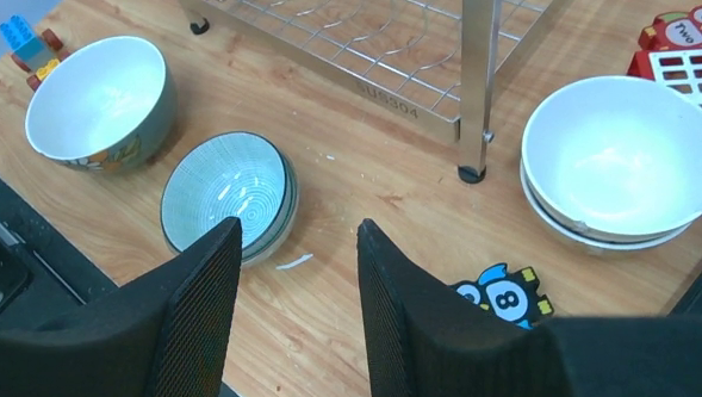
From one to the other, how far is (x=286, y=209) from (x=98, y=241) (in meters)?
0.233

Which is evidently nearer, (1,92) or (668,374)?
(668,374)

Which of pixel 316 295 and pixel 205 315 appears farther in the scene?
pixel 316 295

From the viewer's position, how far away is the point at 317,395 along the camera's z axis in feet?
1.297

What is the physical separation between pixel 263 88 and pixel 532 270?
0.324 m

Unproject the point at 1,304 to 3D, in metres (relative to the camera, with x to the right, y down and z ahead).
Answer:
(-0.333, 0.101, 0.473)

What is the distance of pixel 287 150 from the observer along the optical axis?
0.502 meters

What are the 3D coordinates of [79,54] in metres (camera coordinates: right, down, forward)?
(-0.293, -0.155, 0.523)

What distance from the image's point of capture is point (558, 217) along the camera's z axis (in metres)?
0.344

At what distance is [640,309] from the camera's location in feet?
1.246

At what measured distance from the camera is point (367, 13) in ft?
1.857

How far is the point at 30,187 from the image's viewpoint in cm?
54.8

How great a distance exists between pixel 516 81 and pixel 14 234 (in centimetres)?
54.1

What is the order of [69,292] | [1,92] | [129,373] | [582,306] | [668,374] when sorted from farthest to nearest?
1. [1,92]
2. [69,292]
3. [582,306]
4. [129,373]
5. [668,374]

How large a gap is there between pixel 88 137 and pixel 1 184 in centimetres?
13.0

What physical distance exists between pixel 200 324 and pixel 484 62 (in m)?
0.273

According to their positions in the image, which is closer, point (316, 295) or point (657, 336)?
point (657, 336)

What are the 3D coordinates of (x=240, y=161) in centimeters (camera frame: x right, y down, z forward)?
(-9.6, -3.2, 43.8)

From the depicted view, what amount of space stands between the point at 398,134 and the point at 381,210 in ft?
0.262

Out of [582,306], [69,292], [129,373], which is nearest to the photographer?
[129,373]

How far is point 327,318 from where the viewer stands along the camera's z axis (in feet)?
1.378

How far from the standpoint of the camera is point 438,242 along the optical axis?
0.430 metres

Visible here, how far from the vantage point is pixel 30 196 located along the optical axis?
0.543 meters
